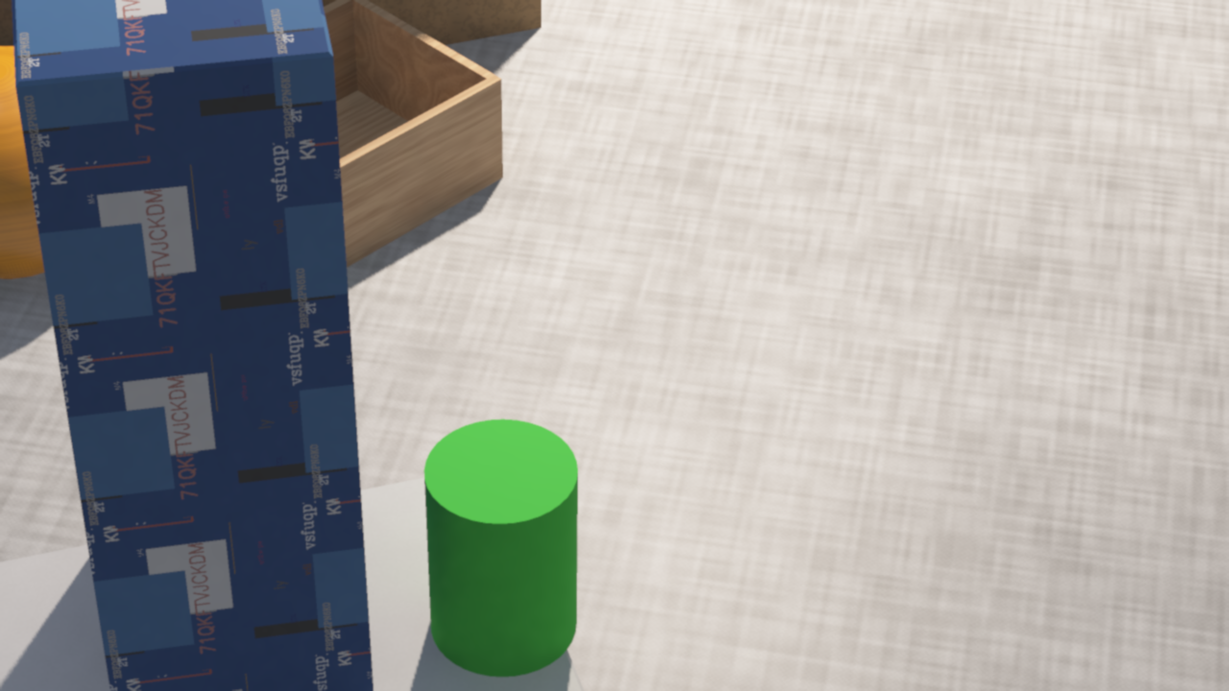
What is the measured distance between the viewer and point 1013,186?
1006 mm

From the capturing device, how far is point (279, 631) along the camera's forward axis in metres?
0.655

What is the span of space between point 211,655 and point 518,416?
261mm

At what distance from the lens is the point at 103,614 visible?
0.640 m

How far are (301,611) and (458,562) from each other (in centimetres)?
4.0

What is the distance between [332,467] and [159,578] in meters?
0.052

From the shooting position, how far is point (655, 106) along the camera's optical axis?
1.043 metres

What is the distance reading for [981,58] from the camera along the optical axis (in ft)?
3.518

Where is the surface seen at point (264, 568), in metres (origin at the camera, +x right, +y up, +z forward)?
(-0.084, -0.054, 0.640)

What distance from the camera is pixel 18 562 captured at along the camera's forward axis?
28.00 inches

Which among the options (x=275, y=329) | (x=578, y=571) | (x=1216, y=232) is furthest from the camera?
(x=1216, y=232)

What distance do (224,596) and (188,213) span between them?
0.380ft

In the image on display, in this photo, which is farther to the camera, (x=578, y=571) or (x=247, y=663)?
(x=578, y=571)

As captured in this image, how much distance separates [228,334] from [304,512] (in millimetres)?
59

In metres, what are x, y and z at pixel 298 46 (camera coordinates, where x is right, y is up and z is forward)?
(-0.066, 0.062, 0.552)

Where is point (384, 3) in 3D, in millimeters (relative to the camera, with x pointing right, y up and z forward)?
(-91, 135, 1051)

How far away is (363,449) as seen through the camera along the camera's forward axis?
0.888 m

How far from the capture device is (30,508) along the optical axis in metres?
0.865

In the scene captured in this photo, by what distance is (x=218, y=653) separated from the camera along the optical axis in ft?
2.151

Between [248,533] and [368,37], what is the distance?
1.382 ft

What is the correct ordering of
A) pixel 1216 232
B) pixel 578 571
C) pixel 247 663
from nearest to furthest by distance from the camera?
pixel 247 663 < pixel 578 571 < pixel 1216 232

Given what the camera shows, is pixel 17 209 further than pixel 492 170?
No

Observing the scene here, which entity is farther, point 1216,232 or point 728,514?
point 1216,232
